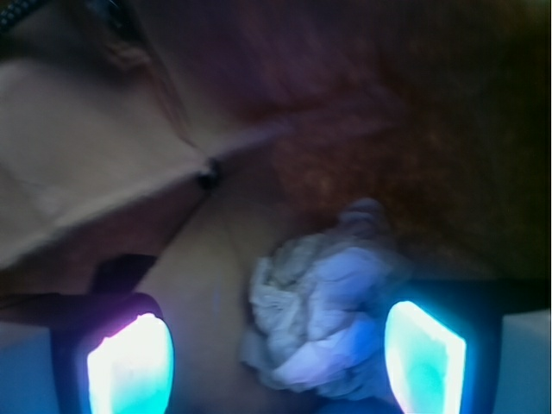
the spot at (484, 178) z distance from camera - 0.085 metres
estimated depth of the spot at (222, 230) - 0.120 metres
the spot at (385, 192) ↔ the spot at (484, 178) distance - 0.032 metres
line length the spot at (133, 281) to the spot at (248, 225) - 0.050 metres
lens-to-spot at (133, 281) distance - 0.106 metres
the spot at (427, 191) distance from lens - 0.098 metres
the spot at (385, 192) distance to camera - 0.106 metres
